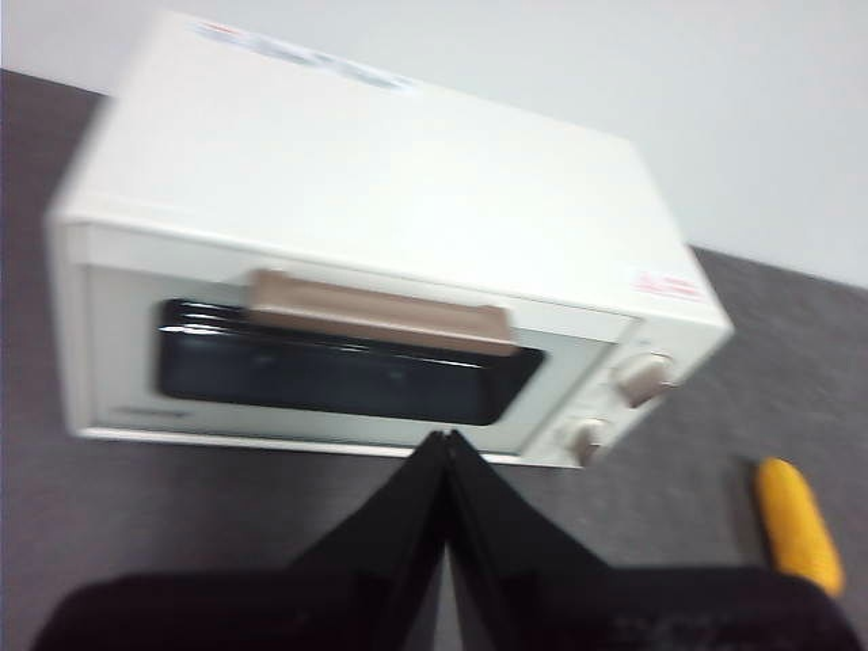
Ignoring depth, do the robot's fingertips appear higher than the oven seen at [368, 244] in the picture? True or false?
false

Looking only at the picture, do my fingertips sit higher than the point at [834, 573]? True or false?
true

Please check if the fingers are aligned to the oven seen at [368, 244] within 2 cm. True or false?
false

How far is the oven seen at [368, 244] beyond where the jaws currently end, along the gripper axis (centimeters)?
20.8

